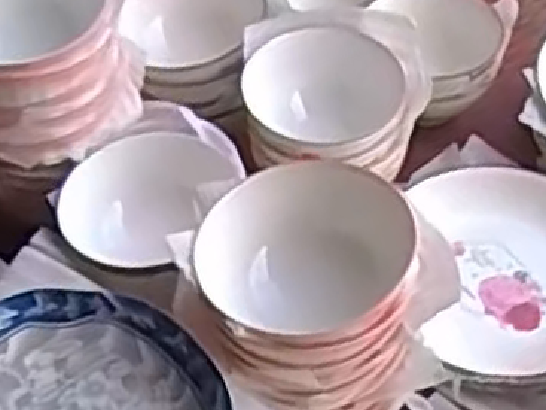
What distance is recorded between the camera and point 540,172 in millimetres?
871

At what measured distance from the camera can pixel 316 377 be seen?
2.114ft

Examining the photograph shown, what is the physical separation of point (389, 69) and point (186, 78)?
166 mm

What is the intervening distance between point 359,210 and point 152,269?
0.518ft

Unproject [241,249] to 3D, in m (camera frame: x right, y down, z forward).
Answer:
(-0.019, 0.028, 0.687)

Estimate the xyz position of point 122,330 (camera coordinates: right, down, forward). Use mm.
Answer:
(-87, 73, 646)

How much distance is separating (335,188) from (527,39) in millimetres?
467

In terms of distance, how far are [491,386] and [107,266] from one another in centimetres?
27.8

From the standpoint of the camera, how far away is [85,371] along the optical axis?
642 millimetres

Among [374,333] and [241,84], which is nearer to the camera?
[374,333]

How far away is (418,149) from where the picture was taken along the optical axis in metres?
0.964

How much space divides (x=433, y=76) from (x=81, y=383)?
413 mm

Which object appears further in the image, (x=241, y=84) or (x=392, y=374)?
(x=241, y=84)

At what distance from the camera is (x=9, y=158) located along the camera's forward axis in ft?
2.637

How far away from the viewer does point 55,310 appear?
0.649 m

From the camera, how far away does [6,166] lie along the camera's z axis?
0.814 metres

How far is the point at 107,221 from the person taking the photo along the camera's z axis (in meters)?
0.791

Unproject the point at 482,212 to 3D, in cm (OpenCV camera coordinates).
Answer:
(16.9, 0.6, 86.1)

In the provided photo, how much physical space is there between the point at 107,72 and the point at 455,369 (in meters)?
0.323

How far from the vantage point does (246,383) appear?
2.104 ft
